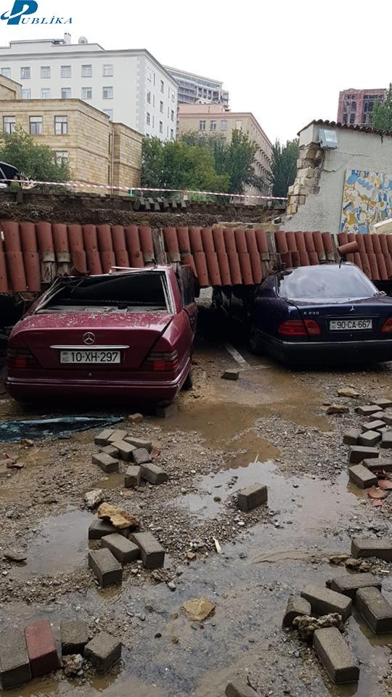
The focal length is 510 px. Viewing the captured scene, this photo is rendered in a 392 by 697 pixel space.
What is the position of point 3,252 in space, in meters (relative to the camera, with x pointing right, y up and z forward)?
(-2.70, 1.35, 7.10)

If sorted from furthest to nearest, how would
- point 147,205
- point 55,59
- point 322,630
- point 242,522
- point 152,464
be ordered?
point 55,59 → point 147,205 → point 152,464 → point 242,522 → point 322,630

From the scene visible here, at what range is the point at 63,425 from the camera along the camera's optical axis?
187 inches

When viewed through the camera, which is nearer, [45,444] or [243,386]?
[45,444]

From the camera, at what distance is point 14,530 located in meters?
3.02

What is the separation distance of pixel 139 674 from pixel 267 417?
336 cm

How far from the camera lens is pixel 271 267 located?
28.3 feet

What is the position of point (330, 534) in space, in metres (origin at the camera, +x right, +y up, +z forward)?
(0.80, -1.11, 3.02)

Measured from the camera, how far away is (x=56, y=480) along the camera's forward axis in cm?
368

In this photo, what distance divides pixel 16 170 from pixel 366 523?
804 inches

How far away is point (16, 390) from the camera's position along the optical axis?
4852 mm

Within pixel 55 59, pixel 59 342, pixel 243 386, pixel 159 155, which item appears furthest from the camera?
pixel 55 59

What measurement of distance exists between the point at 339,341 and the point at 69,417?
365 cm

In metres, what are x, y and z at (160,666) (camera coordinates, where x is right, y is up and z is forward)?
(-0.14, -1.27, 2.03)

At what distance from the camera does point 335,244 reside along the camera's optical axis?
9.43 m

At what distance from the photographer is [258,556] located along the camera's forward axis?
2.80m

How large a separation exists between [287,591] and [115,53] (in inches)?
3408

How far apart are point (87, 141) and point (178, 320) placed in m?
54.5

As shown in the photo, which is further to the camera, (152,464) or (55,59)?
(55,59)

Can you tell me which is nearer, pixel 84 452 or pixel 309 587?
pixel 309 587

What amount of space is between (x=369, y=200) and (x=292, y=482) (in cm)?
1523

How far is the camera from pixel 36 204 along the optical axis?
45.9 ft

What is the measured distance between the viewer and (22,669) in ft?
6.34
